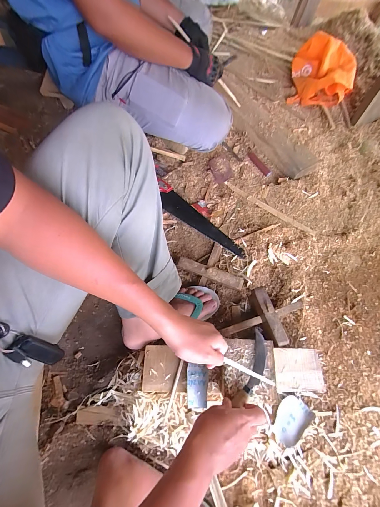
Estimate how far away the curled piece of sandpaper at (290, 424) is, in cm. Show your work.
Edge pixels: (303, 402), (276, 442)
Physical span ≈ 10.8 cm
Span in the image = √((303 − 276)² + (442 − 402)²) = 48 px
Focal length ≈ 230 px
Depth = focal length × physical span / span in the image = 230 × 10.8 / 48 = 51.8 cm
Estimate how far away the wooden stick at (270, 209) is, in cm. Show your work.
Edge pixels: (224, 184), (315, 235)
Physical span ≈ 35.3 cm
Span in the image = √((315 − 224)² + (235 − 184)²) = 104 px
Depth = focal length × physical span / span in the image = 230 × 35.3 / 104 = 78.1 cm
